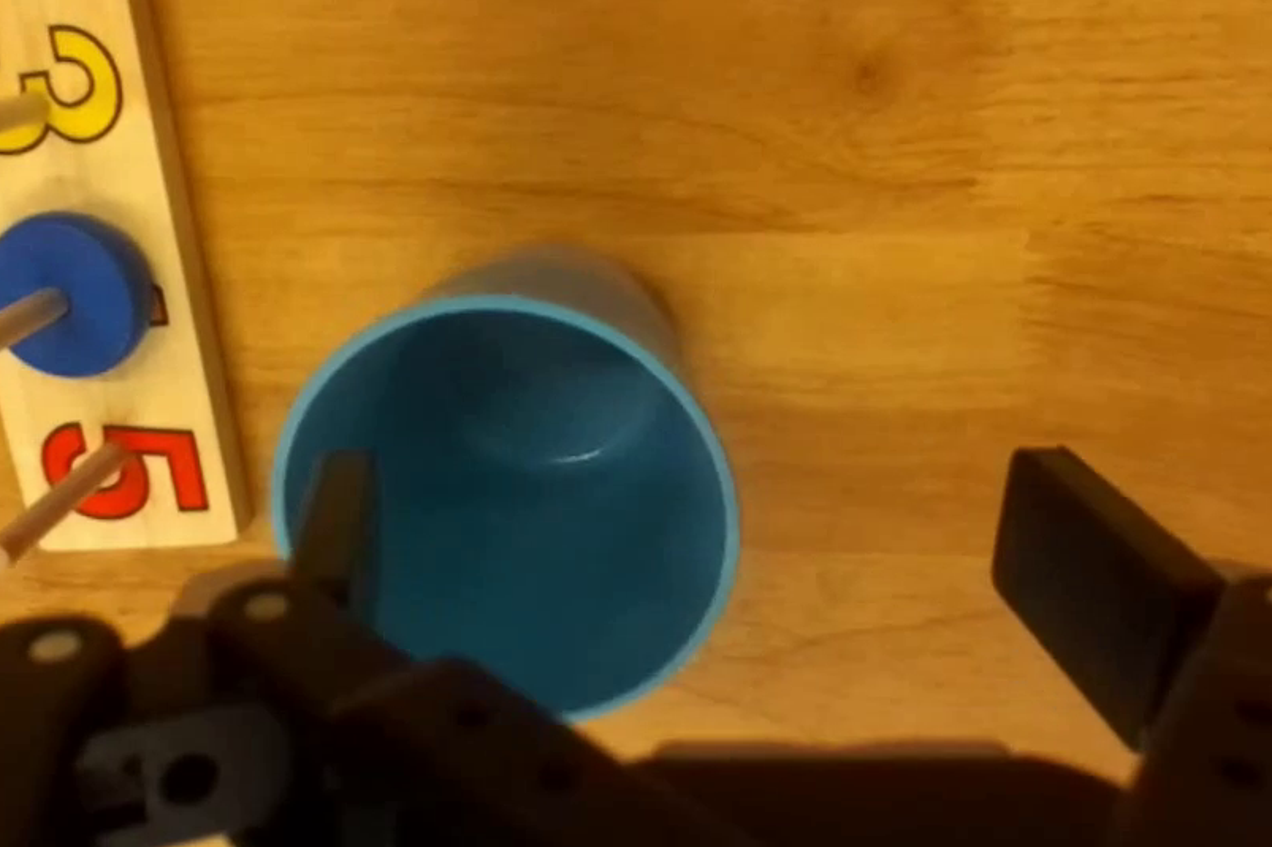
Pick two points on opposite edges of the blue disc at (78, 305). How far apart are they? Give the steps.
Real size ≈ 3.8 cm
Endpoints: (22, 220), (118, 366)
Apparent size = sqrt((118 - 22)^2 + (366 - 220)^2) = 175 px
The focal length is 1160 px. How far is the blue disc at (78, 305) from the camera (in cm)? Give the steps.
Distance from the camera = focal length * real size / apparent size = 1160 * 3.8 / 175 = 25.2 cm
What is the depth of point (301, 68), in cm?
25.6
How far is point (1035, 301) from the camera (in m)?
0.249
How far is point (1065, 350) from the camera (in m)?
0.252
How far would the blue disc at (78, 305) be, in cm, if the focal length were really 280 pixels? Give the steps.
Distance from the camera = focal length * real size / apparent size = 280 * 3.8 / 175 = 6.1 cm
